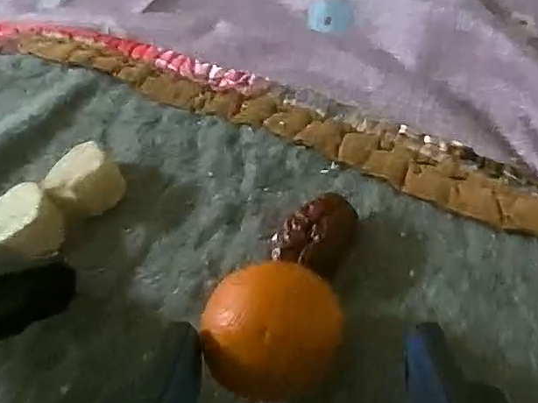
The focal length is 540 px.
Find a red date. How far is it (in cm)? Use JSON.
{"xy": [318, 229], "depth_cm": 14.5}
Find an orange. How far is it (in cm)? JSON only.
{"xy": [273, 329], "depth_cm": 11.3}
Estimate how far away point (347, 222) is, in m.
0.15
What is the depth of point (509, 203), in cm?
15.3
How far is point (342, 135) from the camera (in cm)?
17.6
